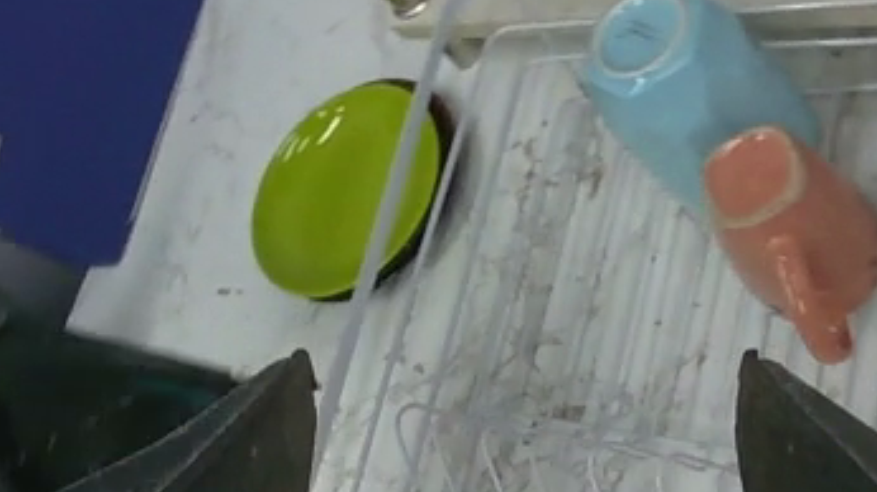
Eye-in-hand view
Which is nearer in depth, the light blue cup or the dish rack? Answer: light blue cup
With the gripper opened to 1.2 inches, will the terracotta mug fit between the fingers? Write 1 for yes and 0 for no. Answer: 0
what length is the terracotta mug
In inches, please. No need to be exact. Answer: 4
